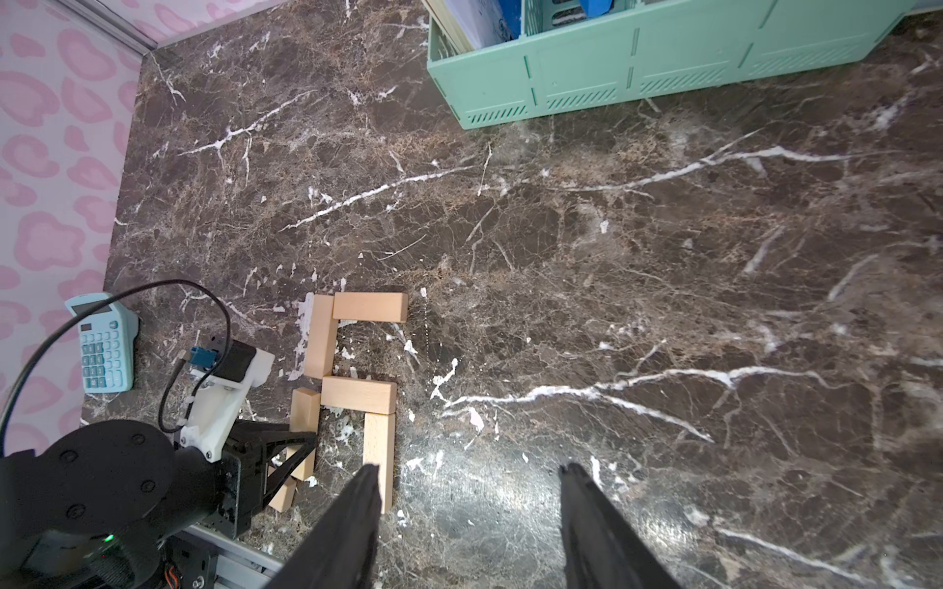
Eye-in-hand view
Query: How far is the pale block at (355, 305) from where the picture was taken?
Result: About 37.6 cm
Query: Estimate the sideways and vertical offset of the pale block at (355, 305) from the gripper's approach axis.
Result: Left by 13.1 cm, then down by 9.0 cm
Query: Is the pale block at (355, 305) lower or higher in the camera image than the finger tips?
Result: Higher
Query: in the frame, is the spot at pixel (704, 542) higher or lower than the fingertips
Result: Lower
